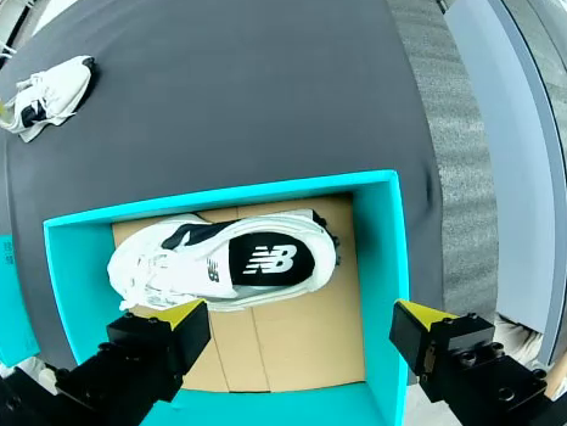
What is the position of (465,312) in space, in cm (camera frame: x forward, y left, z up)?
(32.0, -29.3, -16.6)

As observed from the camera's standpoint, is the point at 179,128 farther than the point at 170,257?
Yes

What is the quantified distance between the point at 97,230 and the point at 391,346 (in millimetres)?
395

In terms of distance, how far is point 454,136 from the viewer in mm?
319

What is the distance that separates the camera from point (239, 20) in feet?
1.086

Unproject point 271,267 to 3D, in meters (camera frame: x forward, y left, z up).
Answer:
(0.273, 0.013, -0.058)

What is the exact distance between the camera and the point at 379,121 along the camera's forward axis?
0.323 metres

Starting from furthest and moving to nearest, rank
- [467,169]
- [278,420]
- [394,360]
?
[467,169] → [278,420] → [394,360]

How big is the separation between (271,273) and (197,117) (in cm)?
23.5

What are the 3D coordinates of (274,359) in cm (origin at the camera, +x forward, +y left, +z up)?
(32.2, 1.6, -20.7)

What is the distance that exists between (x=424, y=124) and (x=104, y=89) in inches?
21.28

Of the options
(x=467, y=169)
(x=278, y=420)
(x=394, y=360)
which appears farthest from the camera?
(x=467, y=169)

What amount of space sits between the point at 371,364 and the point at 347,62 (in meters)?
0.427

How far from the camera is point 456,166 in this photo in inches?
12.54

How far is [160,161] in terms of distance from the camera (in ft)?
1.099

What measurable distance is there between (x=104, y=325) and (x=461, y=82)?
0.676m

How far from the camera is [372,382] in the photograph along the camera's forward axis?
279 mm

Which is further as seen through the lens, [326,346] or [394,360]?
[326,346]

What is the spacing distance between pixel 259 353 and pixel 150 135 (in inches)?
13.87

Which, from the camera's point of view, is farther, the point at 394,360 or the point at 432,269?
the point at 432,269

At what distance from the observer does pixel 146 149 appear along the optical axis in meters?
0.336

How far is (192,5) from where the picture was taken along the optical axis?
335mm

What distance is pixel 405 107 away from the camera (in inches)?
12.64
